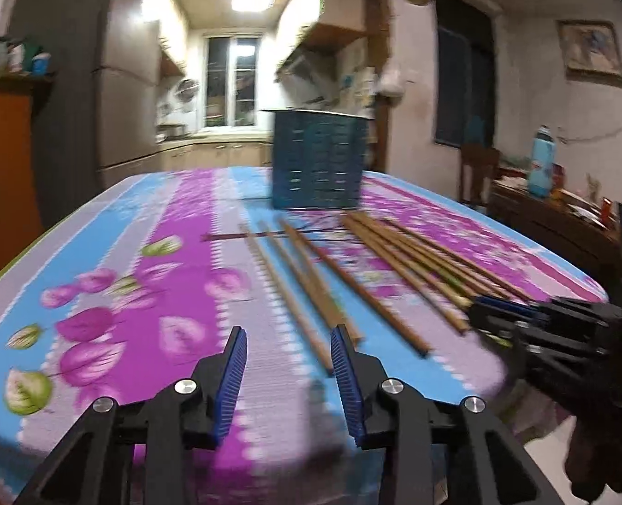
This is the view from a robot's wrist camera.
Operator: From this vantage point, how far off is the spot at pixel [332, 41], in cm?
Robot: around 180.2 cm
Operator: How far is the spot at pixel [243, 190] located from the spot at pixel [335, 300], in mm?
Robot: around 364 mm
